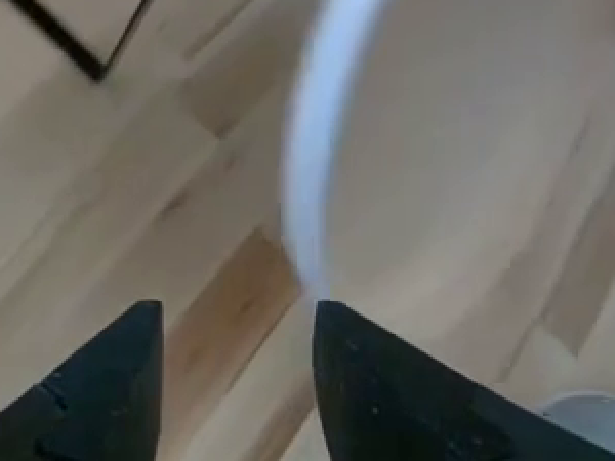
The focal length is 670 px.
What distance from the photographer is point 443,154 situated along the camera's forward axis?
0.858 ft

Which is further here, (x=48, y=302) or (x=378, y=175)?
(x=48, y=302)

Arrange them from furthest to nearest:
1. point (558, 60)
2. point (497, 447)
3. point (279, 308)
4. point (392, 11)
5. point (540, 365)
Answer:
1. point (540, 365)
2. point (279, 308)
3. point (558, 60)
4. point (392, 11)
5. point (497, 447)

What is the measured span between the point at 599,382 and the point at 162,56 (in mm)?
350

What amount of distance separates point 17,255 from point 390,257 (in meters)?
0.173

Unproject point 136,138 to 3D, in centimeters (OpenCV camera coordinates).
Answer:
(-9.0, -4.9, 34.0)

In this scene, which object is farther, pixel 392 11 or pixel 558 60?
pixel 558 60

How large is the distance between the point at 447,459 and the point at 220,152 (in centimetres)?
30.9

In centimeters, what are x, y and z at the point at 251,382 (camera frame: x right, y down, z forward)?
(-3.0, 7.9, 34.8)

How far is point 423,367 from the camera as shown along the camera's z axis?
0.084 metres

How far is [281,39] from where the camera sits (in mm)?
398

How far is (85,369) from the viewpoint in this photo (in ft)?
0.246

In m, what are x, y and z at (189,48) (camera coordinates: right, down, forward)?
(-0.066, -0.102, 0.365)

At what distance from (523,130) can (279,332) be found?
15.8 centimetres

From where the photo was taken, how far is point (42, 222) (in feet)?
1.007

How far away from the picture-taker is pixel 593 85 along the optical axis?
1.741ft

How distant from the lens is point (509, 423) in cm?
7.1

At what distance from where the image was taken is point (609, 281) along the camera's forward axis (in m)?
0.498

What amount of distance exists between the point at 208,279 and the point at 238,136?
8.4 cm

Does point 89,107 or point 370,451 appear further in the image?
point 89,107

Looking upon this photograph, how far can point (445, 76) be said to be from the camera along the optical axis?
0.248 m

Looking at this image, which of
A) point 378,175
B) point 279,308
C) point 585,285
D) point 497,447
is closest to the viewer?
point 497,447

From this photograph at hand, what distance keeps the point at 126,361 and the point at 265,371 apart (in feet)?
0.923
